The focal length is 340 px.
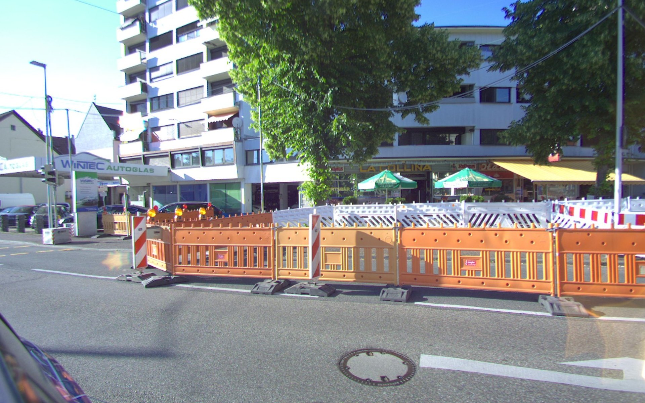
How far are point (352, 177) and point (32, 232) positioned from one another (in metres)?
20.3

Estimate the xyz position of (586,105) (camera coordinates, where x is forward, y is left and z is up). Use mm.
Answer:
(11311, -9079, 3111)

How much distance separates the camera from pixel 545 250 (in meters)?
4.70

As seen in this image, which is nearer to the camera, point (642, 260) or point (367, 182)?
point (642, 260)

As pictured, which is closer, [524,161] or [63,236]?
[63,236]

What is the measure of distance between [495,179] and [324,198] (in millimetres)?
10418

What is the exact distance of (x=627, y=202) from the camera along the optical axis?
30.0ft

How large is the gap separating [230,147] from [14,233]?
13866mm

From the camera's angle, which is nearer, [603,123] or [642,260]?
[642,260]

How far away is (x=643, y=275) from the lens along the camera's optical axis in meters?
4.37

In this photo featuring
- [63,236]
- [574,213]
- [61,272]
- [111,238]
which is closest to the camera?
[61,272]

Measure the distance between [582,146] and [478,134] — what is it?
741 cm

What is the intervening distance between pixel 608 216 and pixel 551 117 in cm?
477

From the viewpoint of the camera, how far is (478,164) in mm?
21515

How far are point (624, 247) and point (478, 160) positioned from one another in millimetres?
17321

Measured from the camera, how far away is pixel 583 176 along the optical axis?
1809cm

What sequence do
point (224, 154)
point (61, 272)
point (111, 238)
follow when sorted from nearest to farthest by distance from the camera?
point (61, 272), point (111, 238), point (224, 154)

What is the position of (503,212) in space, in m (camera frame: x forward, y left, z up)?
(10.00, -5.54, -0.35)

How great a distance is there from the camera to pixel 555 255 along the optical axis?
466 centimetres

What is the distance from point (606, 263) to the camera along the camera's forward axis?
4.50 meters

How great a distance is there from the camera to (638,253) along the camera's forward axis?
14.4 feet

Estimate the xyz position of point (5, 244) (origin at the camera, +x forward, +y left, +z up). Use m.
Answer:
(14.99, 13.93, -1.91)

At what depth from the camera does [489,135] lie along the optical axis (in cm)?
2174
